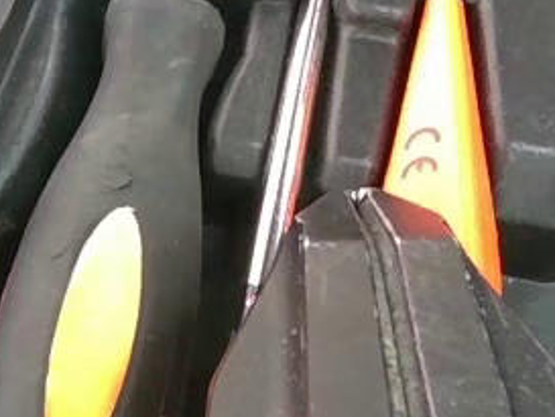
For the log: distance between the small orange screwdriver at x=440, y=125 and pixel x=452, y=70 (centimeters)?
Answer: Close to 1.0 centimeters.
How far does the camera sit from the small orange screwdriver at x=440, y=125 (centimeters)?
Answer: Estimated at 11.1 centimeters.
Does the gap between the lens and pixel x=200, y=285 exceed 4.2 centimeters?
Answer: Yes.
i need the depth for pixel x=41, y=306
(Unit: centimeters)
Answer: Estimated at 9.0 centimeters.
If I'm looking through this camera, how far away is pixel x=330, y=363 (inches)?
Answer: Estimated at 2.9 inches.
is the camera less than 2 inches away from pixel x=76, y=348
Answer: No.
